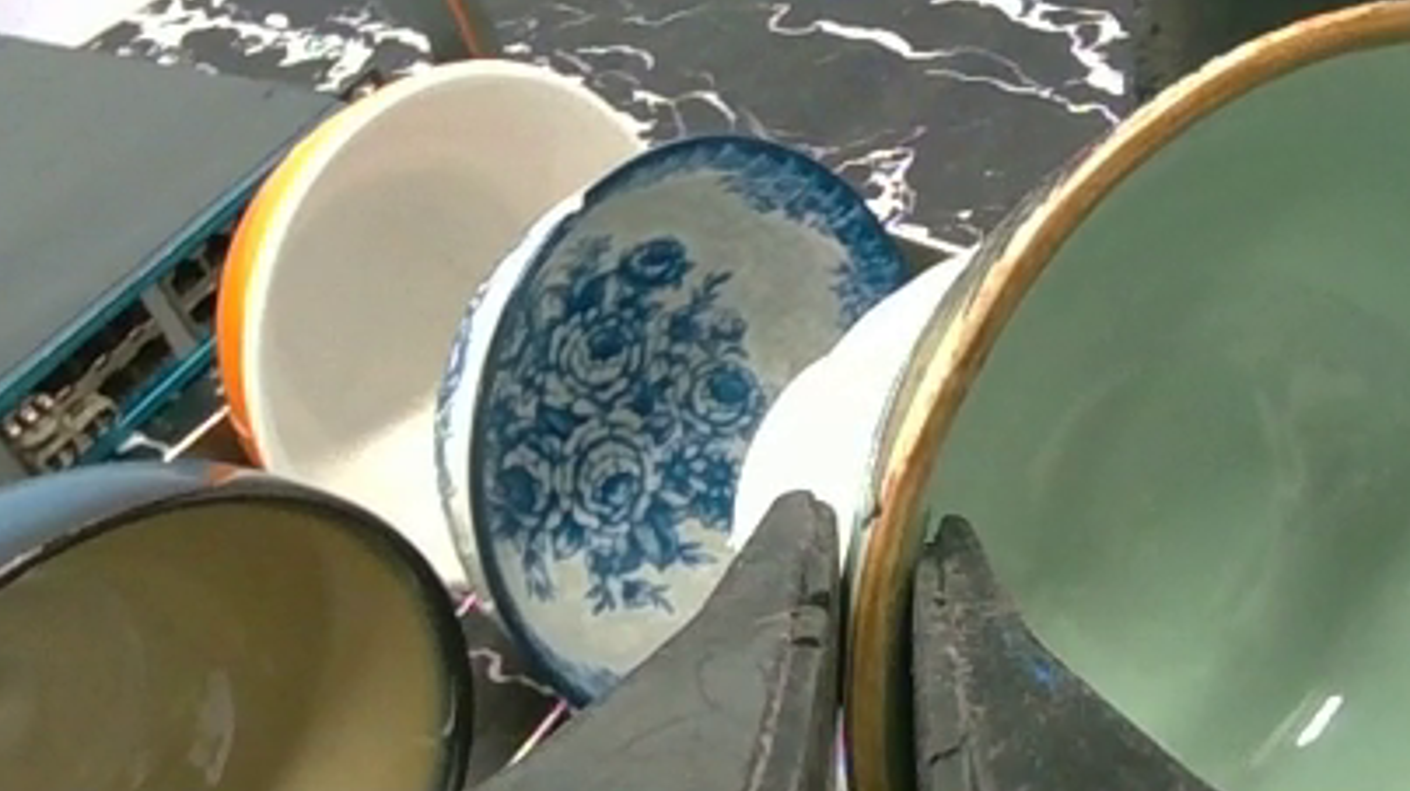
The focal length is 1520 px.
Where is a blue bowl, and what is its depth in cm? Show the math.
Position in the image: (694, 278)
Edges: (493, 608), (777, 146)
Apparent size = √((777 − 493)² + (608 − 146)²) = 542 px
Real size ≈ 11.7 cm
Distance = focal length × real size / apparent size = 1520 × 11.7 / 542 = 32.8 cm
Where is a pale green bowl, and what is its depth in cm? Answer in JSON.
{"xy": [1355, 407], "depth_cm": 19.0}
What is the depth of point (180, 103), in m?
0.545
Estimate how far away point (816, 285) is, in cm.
36.0
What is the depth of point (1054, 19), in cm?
57.7
